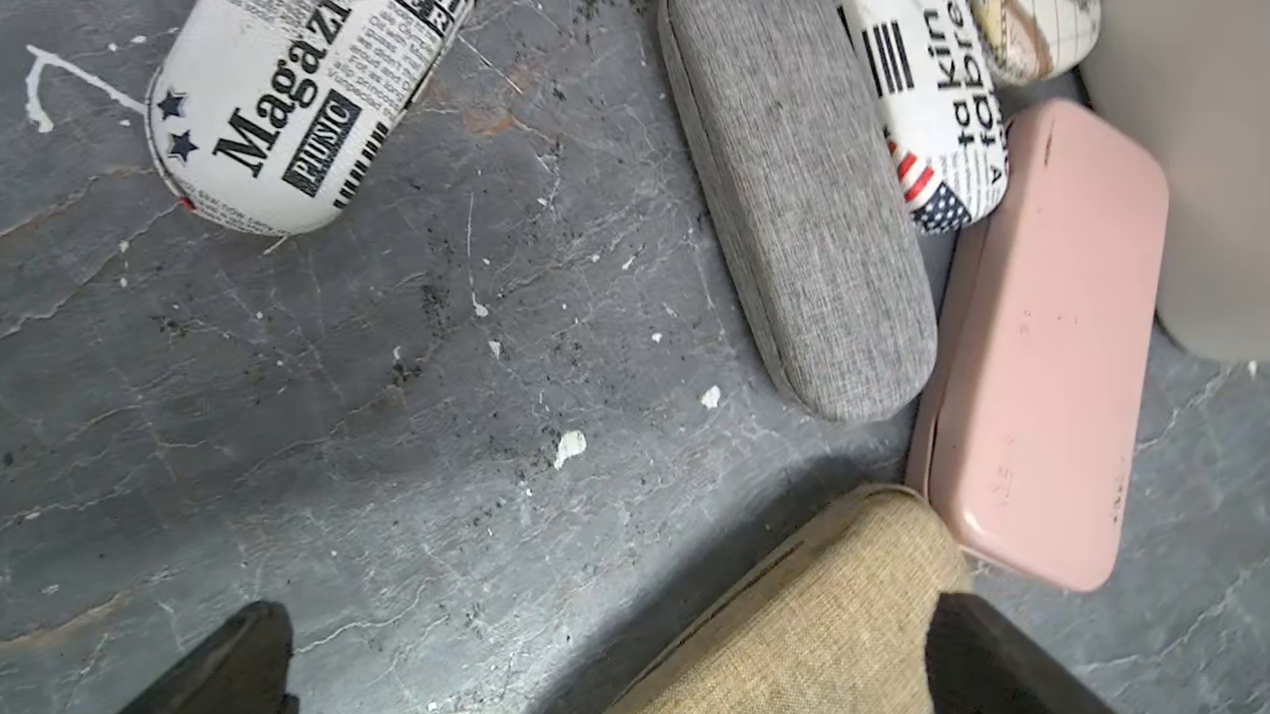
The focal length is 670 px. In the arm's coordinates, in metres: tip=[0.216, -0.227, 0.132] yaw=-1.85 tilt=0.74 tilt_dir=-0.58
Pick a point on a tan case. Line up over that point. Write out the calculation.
Tan case: at (736, 693)
Spot straight below the gripper: (510, 534)
Gap right in the image ~ 0.062 m
Gap up in the image ~ -0.037 m
Image right, in the arm's axes = (cos(yaw), sin(yaw)) = (cos(-1.85), sin(-1.85)) = (-0.276, -0.961)
Image up, in the arm's axes = (-sin(yaw), cos(yaw)) = (0.961, -0.276)
Move = gap right * image right + gap up * image up = 0.062 * (-0.276, -0.961) + (-0.037) * (0.961, -0.276) = (-0.053, -0.049) m
Goal = tip + move = (0.216, -0.227) + (-0.053, -0.049) = (0.163, -0.276) m
Distance to move = sqrt((-0.053)**2 + (-0.049)**2) = 0.072 m
Lined up to begin with (within 0.02 m)? 0.072 >= 0.02, so no
